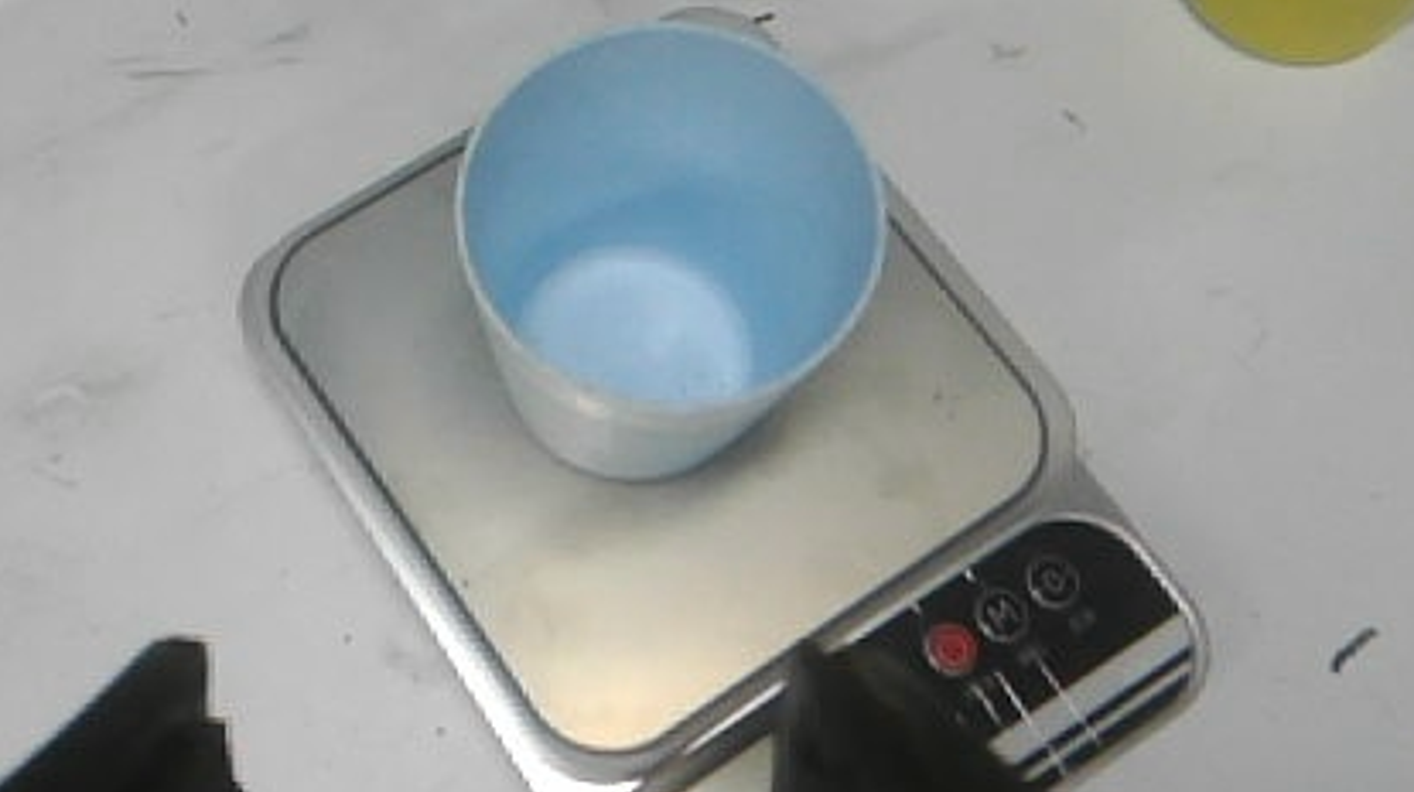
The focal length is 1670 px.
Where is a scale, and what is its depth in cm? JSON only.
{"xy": [913, 506], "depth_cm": 36.3}
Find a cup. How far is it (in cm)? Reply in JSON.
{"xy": [671, 206], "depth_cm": 35.3}
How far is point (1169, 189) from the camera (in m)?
0.432
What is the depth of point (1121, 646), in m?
0.369
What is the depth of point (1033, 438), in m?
0.369
